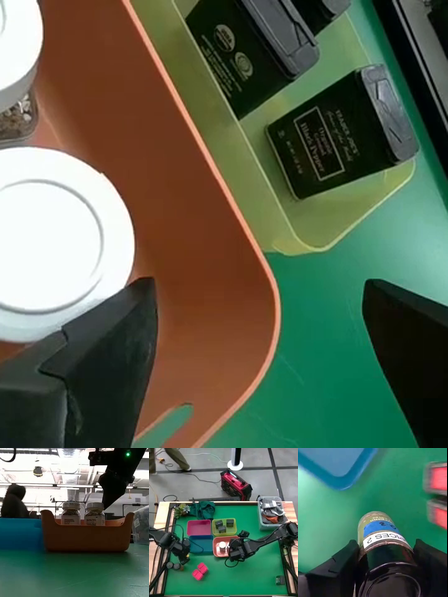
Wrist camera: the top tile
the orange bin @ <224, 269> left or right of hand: Left
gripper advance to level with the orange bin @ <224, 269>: 62 mm
